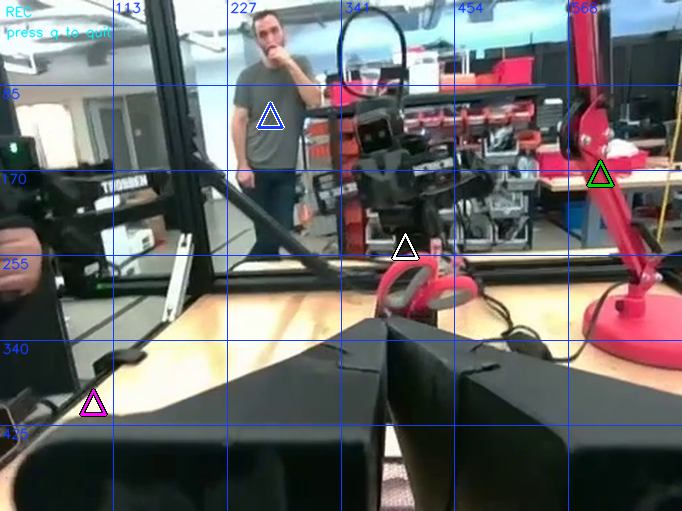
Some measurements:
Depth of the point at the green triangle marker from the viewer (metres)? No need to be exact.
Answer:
0.41
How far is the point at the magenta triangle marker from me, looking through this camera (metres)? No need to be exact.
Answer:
0.48
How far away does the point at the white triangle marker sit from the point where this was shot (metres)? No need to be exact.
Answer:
0.74
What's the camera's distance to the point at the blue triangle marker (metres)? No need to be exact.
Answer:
2.41
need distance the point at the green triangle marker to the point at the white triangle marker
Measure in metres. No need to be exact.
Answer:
0.36
